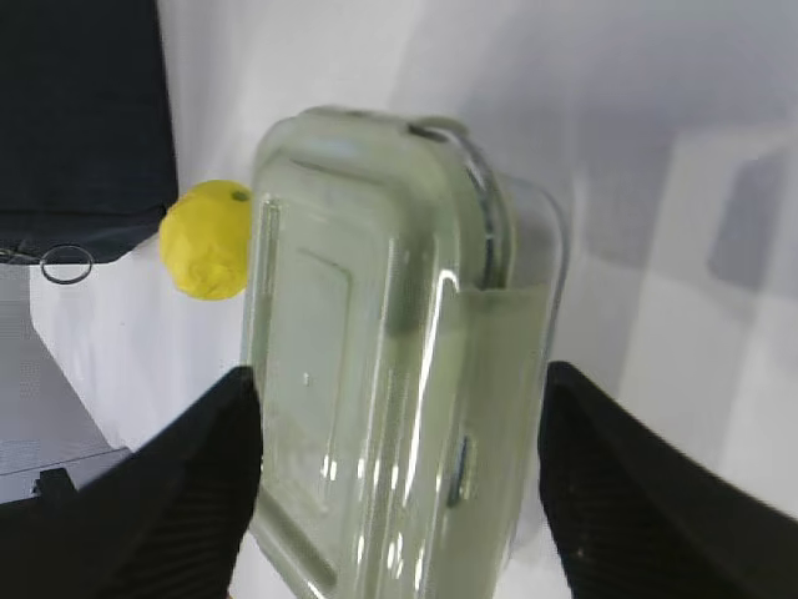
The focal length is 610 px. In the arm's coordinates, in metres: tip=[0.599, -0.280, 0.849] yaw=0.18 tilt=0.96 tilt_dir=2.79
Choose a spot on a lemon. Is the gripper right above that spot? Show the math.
Lemon: pixel (207, 241)
Going straight down, the gripper lands at: (490, 388)
Offset right in the image ≈ -0.182 m
Offset up in the image ≈ 0.042 m
Image right, in the arm's axes = (cos(yaw), sin(yaw)) = (cos(0.18), sin(0.18)) = (0.984, 0.179)
Image up, in the arm's axes = (-sin(yaw), cos(yaw)) = (-0.179, 0.984)
Move = offset right * image right + offset up * image up = -0.182 * (0.984, 0.179) + 0.042 * (-0.179, 0.984) = (-0.187, 0.009) m
New position = tip + move = (0.599, -0.280) + (-0.187, 0.009) = (0.412, -0.271) m
Length of the move = sqrt((-0.187)^2 + 0.009^2) = 0.187 m
Lined up (within 0.02 m)? 0.187 >= 0.02, so no
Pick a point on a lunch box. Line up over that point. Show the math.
Lunch box: pixel (388, 350)
Going straight down, the gripper lands at: (490, 388)
Offset right in the image ≈ -0.025 m
Offset up in the image ≈ 0.008 m
Image right, in the arm's axes = (cos(yaw), sin(yaw)) = (cos(0.18), sin(0.18)) = (0.984, 0.179)
Image up, in the arm's axes = (-sin(yaw), cos(yaw)) = (-0.179, 0.984)
Move = offset right * image right + offset up * image up = -0.025 * (0.984, 0.179) + 0.008 * (-0.179, 0.984) = (-0.026, 0.003) m
New position = tip + move = (0.599, -0.280) + (-0.026, 0.003) = (0.573, -0.277) m
Length of the move = sqrt((-0.026)^2 + 0.003^2) = 0.026 m
Lined up before the move (within 0.02 m)? 0.026 >= 0.02, so no
